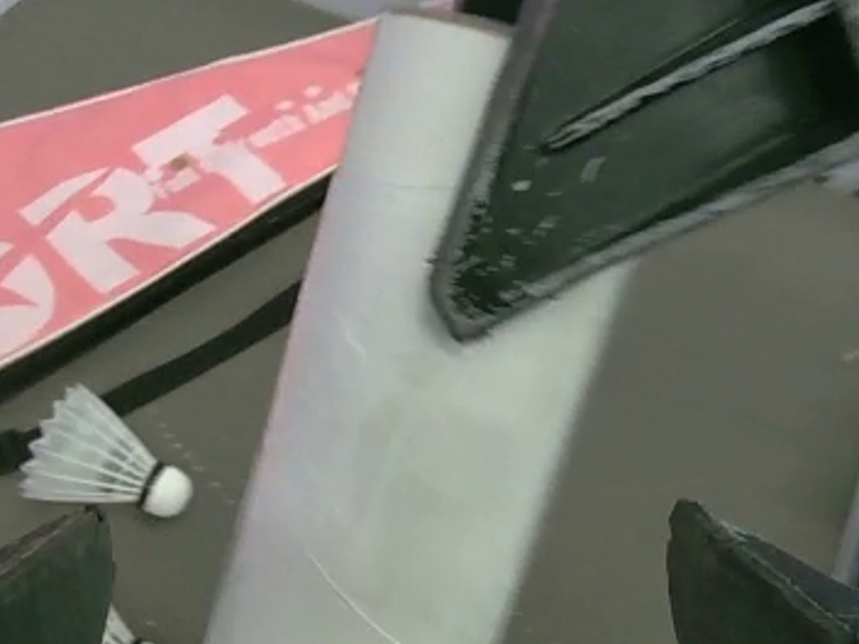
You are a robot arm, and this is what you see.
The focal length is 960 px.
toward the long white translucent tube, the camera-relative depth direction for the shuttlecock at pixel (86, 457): closer
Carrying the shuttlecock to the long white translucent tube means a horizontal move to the right in the frame.
